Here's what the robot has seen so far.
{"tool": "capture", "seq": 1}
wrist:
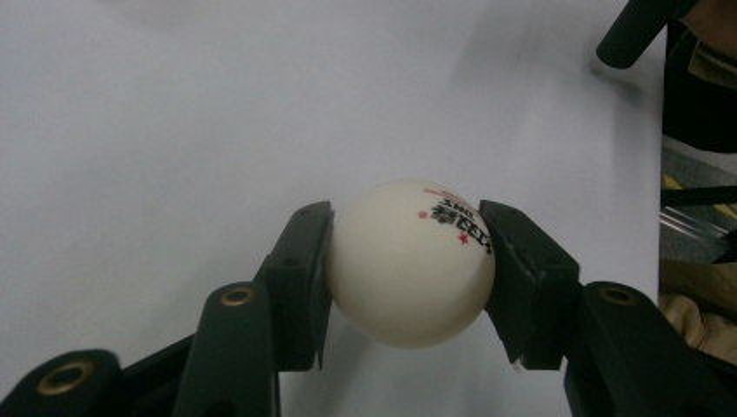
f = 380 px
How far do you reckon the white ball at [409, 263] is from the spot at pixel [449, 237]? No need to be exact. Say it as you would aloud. One centimetre.
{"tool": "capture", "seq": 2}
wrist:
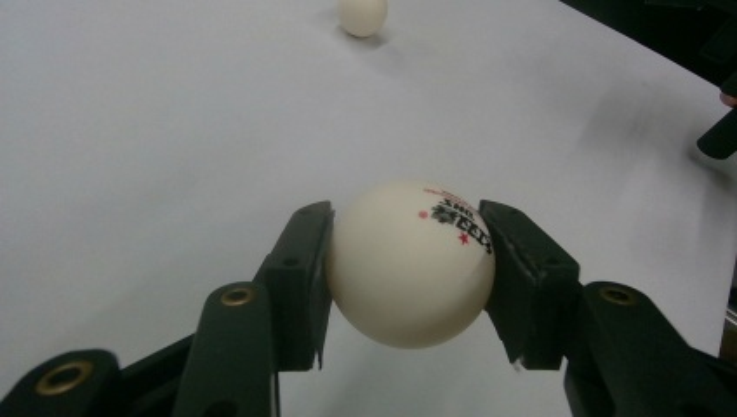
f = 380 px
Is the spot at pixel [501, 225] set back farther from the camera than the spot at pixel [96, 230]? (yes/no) No.
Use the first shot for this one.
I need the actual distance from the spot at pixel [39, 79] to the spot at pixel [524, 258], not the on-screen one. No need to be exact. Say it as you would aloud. Twenty centimetres.
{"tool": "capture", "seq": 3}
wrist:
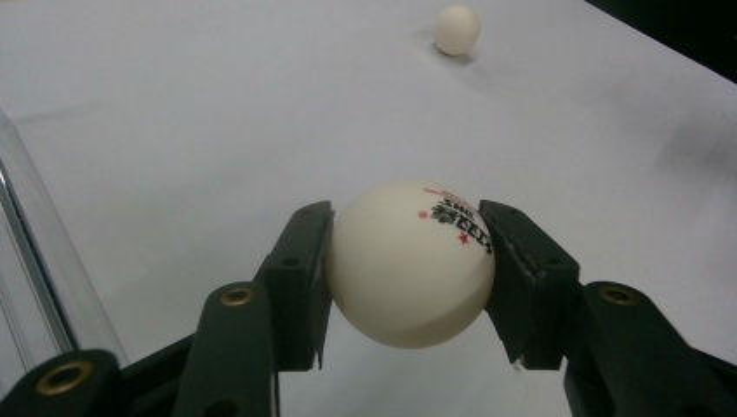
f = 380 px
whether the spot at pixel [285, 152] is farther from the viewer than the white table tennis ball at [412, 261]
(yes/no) Yes.
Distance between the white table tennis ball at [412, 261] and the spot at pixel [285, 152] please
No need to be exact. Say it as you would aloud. Eighteen centimetres.
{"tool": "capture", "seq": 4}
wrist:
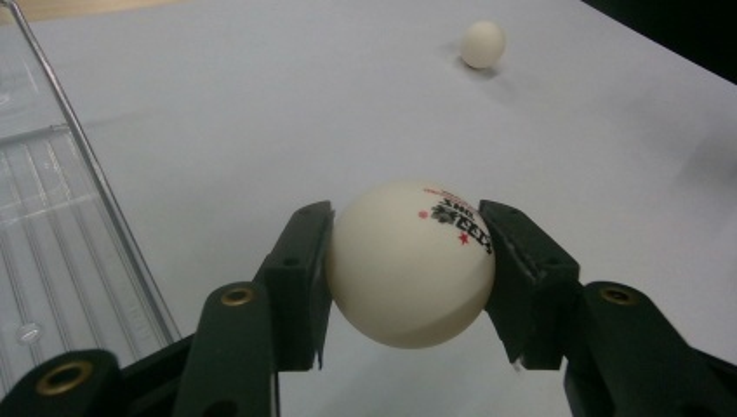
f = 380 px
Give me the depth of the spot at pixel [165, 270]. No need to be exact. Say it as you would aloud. Eighteen centimetres.
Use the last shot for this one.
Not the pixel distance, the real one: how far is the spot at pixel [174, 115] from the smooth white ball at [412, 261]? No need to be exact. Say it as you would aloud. Twenty-four centimetres.
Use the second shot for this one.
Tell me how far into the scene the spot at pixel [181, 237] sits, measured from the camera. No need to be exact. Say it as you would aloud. Eighteen centimetres.
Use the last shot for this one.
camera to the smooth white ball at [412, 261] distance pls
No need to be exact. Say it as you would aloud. Seven centimetres.
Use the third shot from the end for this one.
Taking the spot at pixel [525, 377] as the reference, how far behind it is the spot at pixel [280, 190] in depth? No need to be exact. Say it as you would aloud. Three centimetres.
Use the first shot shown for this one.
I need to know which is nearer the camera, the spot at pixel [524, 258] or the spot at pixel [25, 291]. The spot at pixel [524, 258].
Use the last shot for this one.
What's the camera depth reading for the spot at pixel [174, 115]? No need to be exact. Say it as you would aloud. Twenty-five centimetres.
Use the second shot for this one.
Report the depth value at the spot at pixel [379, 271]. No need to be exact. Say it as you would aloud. Seven centimetres.
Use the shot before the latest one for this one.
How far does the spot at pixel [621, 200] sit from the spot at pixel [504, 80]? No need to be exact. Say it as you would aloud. Fourteen centimetres.
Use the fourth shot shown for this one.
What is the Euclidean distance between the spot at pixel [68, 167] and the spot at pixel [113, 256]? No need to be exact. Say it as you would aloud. Seven centimetres.
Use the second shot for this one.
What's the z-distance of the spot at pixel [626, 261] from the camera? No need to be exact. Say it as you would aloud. Twenty-three centimetres.
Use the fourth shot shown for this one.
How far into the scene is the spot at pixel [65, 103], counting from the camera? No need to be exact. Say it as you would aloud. Twenty-three centimetres.
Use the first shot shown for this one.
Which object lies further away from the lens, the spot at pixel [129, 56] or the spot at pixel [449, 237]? The spot at pixel [129, 56].
